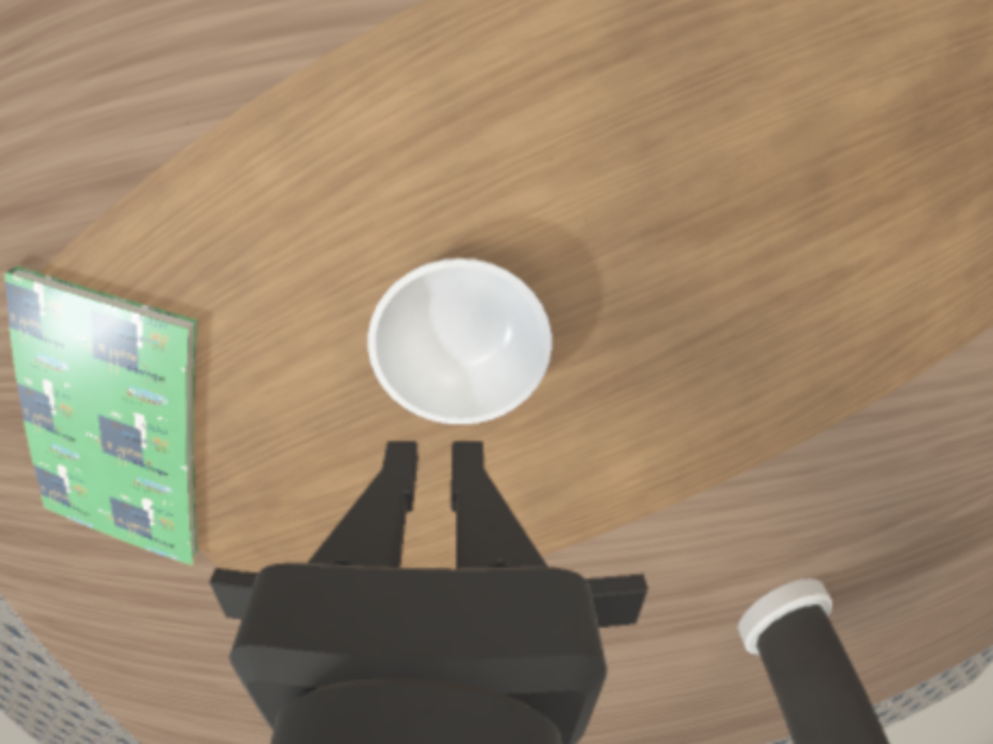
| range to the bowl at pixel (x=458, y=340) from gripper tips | 10.5 cm |
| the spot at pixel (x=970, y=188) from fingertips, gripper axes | 33.2 cm right, 9.2 cm up and 10.7 cm forward |
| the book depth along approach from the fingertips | 9.7 cm |
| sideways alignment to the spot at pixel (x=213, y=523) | 16.7 cm left |
